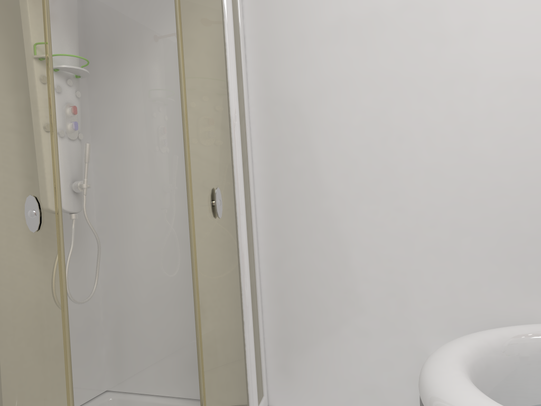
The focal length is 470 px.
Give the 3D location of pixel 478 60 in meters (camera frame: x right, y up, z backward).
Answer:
(0.76, 0.52, -1.70)

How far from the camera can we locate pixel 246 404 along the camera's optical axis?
176cm

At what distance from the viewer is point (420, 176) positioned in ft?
5.84

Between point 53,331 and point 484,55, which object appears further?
point 484,55

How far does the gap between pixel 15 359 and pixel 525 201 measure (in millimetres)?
1735

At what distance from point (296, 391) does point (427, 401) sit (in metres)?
0.95

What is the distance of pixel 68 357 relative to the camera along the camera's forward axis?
1370 mm

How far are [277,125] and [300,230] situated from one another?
457 millimetres

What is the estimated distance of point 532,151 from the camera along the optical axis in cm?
165

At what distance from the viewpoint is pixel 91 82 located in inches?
91.1

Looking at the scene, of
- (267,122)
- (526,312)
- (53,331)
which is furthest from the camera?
(267,122)

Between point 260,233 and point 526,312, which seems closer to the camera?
point 526,312

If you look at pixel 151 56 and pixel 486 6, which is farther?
pixel 151 56

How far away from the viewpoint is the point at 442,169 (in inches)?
68.9

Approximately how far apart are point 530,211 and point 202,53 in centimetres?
128

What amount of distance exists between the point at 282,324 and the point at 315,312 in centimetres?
16

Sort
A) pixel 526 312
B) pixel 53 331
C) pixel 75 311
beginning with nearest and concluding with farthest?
pixel 53 331, pixel 526 312, pixel 75 311

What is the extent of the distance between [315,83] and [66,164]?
107 cm

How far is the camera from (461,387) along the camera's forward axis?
107 cm

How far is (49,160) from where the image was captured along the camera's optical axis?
1376 mm

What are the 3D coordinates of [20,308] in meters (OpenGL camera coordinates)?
(-0.73, -0.31, -1.37)

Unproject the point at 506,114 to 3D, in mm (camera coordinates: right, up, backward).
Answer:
(842, 314, -1672)

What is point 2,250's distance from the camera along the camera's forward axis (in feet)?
4.49
